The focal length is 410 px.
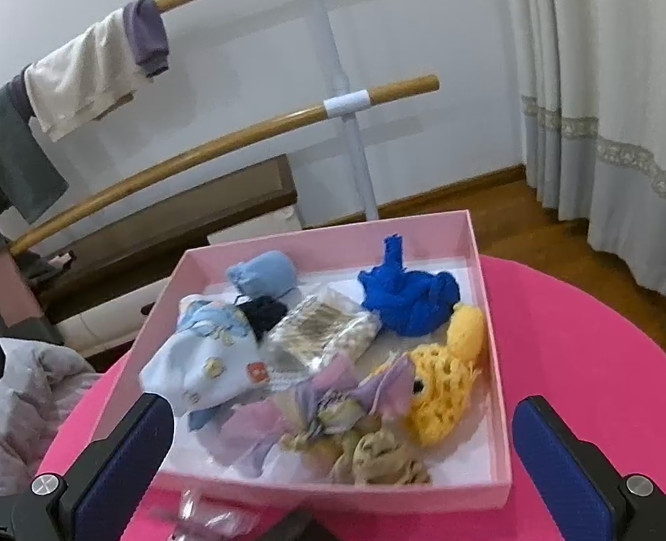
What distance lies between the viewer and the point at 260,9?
114.1cm

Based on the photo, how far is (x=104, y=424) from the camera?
260mm

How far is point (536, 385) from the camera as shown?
0.246m

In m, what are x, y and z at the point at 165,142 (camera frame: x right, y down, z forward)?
(-0.619, -0.478, 1.365)

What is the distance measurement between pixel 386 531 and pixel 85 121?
120.7 cm

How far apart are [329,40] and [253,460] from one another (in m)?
1.129

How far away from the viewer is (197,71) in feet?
4.058

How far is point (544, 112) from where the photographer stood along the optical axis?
1.216 metres

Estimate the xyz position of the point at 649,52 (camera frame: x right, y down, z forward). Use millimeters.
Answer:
(811, -576, 693)

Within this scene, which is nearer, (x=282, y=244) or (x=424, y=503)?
(x=424, y=503)

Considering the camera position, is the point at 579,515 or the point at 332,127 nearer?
the point at 579,515

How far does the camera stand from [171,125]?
4.370 feet

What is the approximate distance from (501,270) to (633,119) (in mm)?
976

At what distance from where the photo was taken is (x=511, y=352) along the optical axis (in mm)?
273

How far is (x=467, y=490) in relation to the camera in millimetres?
171

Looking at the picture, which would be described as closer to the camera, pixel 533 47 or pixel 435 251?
pixel 435 251

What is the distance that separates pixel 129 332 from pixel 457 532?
1.437m
